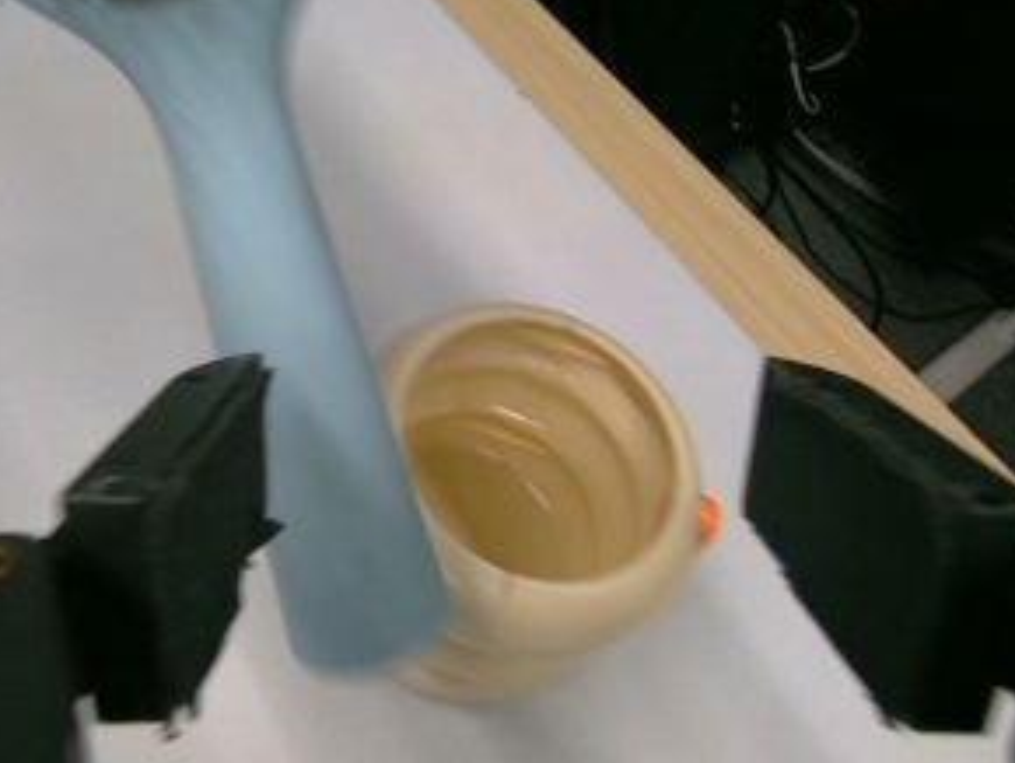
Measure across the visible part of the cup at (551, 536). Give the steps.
Real size: about 9.9 cm
Endpoints: (538, 309), (559, 669)
Size in pixels = sqrt((559 - 538)^2 + (669 - 309)^2) = 361 px
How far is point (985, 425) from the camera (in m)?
1.30
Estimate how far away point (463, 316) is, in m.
0.22
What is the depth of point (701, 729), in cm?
26.6
